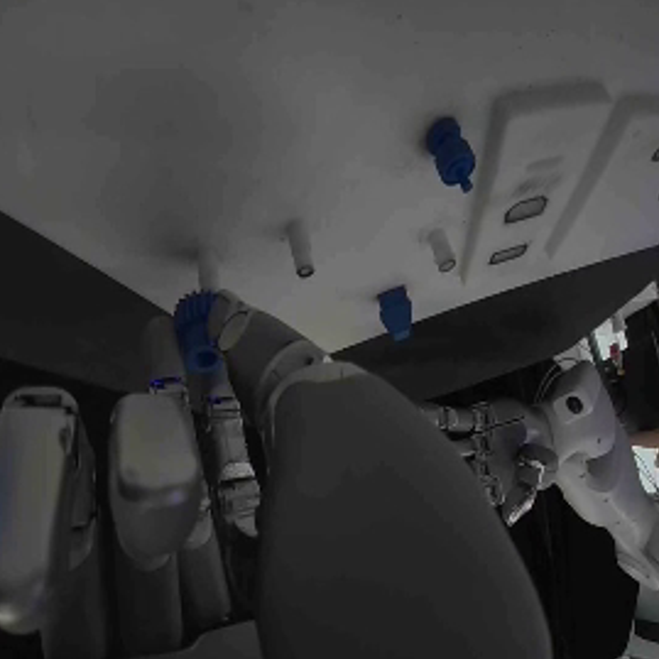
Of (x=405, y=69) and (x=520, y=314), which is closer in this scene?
(x=405, y=69)

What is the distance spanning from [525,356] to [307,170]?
1.857ft

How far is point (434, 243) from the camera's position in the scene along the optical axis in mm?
173

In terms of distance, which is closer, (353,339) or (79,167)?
(79,167)

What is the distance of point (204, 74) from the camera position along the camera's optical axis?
0.078 m

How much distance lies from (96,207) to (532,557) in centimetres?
139.0

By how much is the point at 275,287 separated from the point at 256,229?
45 millimetres

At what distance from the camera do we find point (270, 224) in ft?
0.447

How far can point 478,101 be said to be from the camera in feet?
0.353

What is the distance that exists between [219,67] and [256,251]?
0.076 metres

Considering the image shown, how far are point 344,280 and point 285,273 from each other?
0.040m

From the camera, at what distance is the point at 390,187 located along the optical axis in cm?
13.8

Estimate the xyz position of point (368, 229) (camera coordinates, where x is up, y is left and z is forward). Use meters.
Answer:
(0.039, -0.019, 0.159)

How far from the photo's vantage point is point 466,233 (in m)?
0.176

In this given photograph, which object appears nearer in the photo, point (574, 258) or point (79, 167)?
point (79, 167)

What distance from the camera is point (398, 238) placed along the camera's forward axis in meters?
0.171

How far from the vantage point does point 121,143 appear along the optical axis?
0.270 ft

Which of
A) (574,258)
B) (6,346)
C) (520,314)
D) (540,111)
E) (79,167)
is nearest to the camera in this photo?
(79,167)

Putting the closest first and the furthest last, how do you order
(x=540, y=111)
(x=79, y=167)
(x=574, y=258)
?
(x=79, y=167) < (x=540, y=111) < (x=574, y=258)

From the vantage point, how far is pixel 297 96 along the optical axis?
0.093 metres

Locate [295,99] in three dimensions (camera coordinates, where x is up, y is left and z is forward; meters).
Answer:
(0.057, 0.009, 0.094)

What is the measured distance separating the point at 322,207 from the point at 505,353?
0.449 m

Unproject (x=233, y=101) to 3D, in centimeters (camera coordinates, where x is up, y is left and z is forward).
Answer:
(5.5, 2.6, 8.8)
